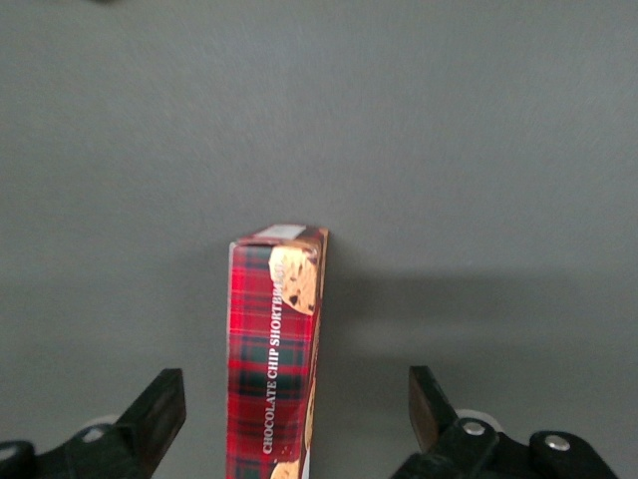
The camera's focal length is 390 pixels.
From the camera's viewpoint, the closer of the point at column 198, row 321 and the red cookie box seen at column 271, row 359 is the red cookie box seen at column 271, row 359.
The estimated depth of the point at column 177, row 460 from the camera is 26.9 centimetres.
The z-distance from the camera to the point at column 232, row 259 is 12.5 centimetres.
Looking through the camera, the point at column 53, row 133 is about 24.1 centimetres away.
In the real scene, the red cookie box seen at column 271, row 359 and the point at column 1, row 312 are separated by 23.6 centimetres, point to point.
The point at column 1, row 312 appears at a camera distance of 25.8 centimetres.
The distance between the lens and the point at column 80, row 406 is 26.7 centimetres.
Seen from the camera, the point at column 483, row 315 lies at a depth of 25.4 centimetres.
